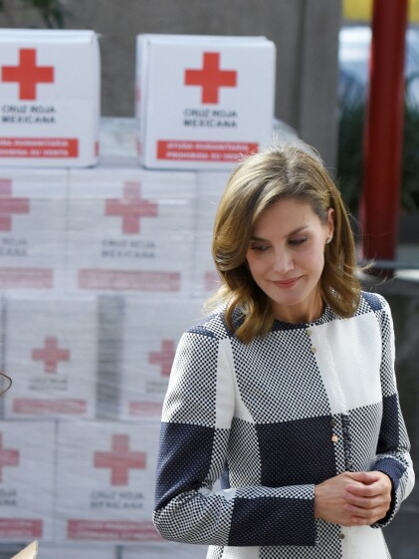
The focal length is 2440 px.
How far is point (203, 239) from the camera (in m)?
6.695
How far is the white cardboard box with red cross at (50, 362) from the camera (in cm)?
679.3
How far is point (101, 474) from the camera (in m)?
6.871
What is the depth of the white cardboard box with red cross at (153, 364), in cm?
680.5
